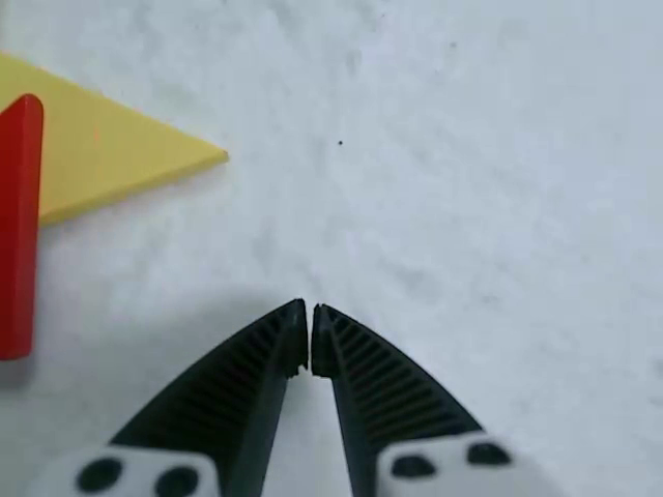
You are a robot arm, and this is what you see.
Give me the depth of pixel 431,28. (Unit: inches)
It's about 5.9 inches away.
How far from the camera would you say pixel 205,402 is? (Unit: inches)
About 3.6 inches from the camera.
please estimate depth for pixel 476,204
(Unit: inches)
About 5.7 inches.
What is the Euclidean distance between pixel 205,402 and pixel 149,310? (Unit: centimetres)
Just about 5.1 centimetres.
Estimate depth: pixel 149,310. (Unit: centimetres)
It's about 13.3 centimetres away.
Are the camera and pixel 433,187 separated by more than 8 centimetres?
Yes.
